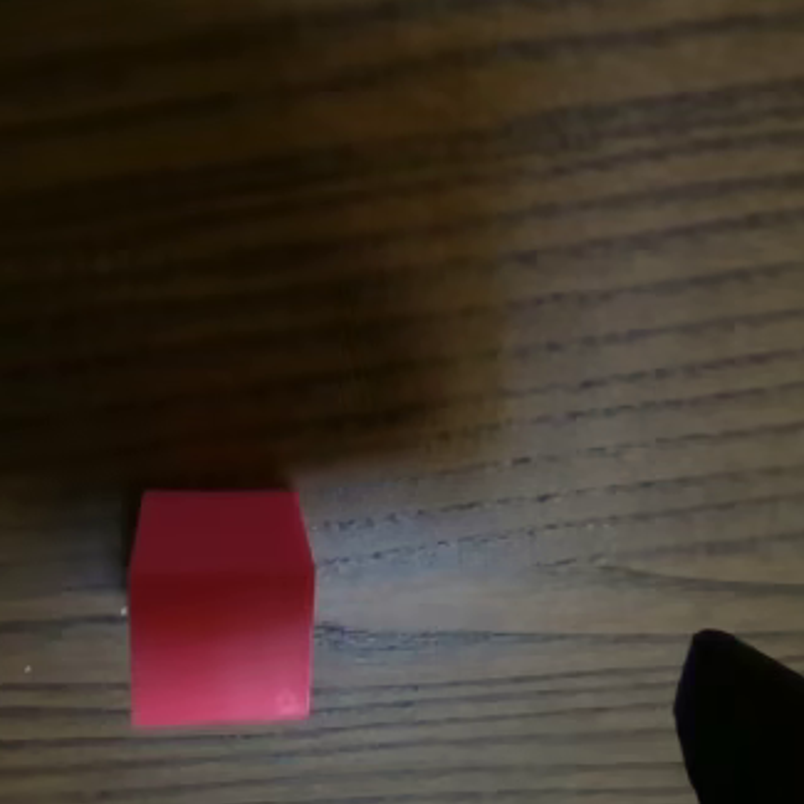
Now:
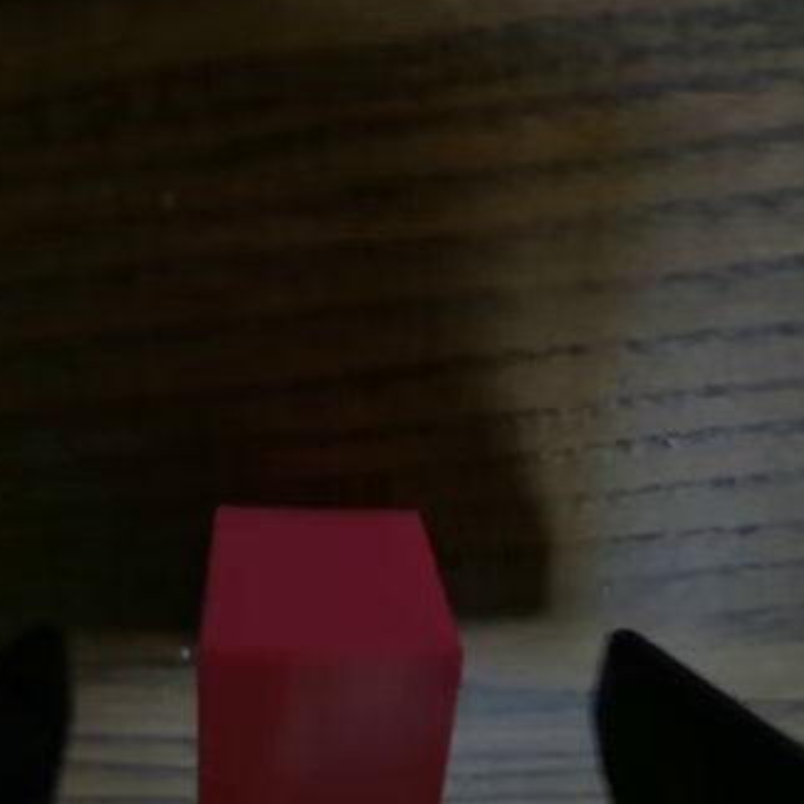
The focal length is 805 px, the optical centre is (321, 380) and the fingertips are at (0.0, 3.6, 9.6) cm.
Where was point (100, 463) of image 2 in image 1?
[57, 461]
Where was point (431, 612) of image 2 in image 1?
[297, 546]
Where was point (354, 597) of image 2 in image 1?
[244, 540]
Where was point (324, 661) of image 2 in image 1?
[219, 576]
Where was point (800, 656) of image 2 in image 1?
[597, 597]
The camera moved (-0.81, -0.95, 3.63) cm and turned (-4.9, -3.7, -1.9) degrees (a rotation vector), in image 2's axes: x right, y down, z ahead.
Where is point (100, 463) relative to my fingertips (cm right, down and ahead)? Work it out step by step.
In image 1: (57, 461)
Lens distortion: small
Without the rotation = (57, 461) rotated by (4.9, 3.7, 1.9) degrees = (113, 383)
Parallax in y = 383 - 463 = -80 px
Pixels from centre = 383 - 380 = 3 px
Depth = (focal length * move down - pixels from centre * move ahead) / parallax = (805 * (-0.95) - 3 * 3.63) / (-80) = (-764.75 - 10.89) / (-80) = -775.64 / (-80) = 9.7 cm
Right of the camera = (x - centre x) * depth / focal length = (100 - 321) * 9.7 / 805 = -2.7 cm
Down from the camera = (y - centre y) * depth / focal length = (463 - 380) * 9.7 / 805 = 1.0 cm
From the fingertips = (right, down, depth) - fingertips = (-2.7, 1.0, 9.7) - (0.0, 3.6, 9.6) = (-2.7, -2.6, 0.1) cm
Would the fingertips close on that exact spot? no
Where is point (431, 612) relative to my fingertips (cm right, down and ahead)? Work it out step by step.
In image 1: (297, 546)
Lens distortion: small
Without the rotation = (297, 546) rotated by (4.9, 3.7, 1.9) degrees = (345, 475)
Parallax in y = 475 - 612 = -137 px
Pixels from centre = 475 - 380 = 95 px
Depth = (focal length * move down - pixels from centre * move ahead) / parallax = (805 * (-0.95) - 95 * 3.63) / (-137) = (-764.75 - 344.85) / (-137) = -1109.6 / (-137) = 8.1 cm
Right of the camera = (x - centre x) * depth / focal length = (431 - 321) * 8.1 / 805 = 1.1 cm
Down from the camera = (y - centre y) * depth / focal length = (612 - 380) * 8.1 / 805 = 2.3 cm
From the fingertips = (right, down, depth) - fingertips = (1.1, 2.3, 8.1) - (0.0, 3.6, 9.6) = (1.1, -1.3, -1.5) cm
Would the fingertips close on that exact spot? maybe
